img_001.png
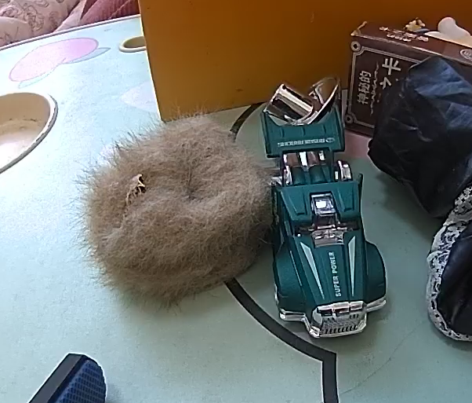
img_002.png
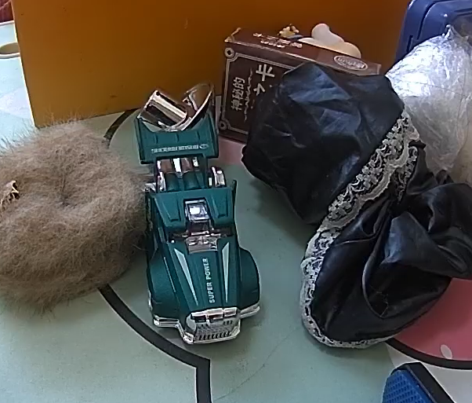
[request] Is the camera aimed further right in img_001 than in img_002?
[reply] no
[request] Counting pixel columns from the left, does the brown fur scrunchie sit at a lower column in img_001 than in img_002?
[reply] no
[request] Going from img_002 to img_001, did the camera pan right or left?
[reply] left
